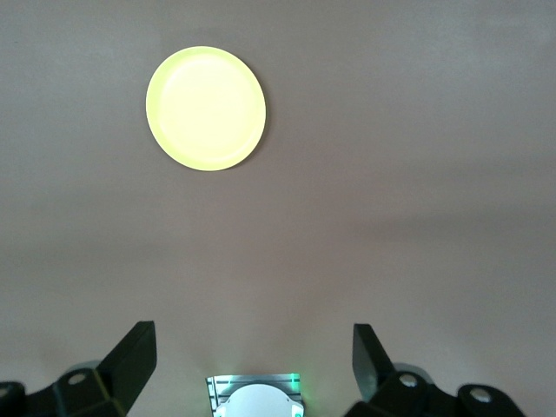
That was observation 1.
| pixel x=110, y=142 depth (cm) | 55 |
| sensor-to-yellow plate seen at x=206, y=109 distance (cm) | 53 |
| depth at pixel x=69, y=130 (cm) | 55 |
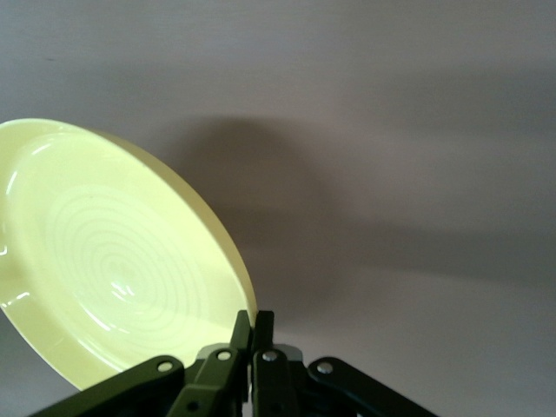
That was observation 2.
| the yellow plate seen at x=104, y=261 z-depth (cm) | 19 |
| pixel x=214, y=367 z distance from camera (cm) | 11 |
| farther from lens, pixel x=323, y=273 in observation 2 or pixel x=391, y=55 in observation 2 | pixel x=323, y=273 in observation 2 |
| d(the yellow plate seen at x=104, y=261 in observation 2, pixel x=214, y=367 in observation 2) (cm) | 11 |
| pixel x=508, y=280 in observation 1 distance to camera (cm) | 62 |
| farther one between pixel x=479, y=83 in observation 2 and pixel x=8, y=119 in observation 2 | pixel x=8, y=119 in observation 2 |
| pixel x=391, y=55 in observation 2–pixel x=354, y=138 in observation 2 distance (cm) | 5 |
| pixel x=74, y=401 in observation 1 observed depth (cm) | 10 |
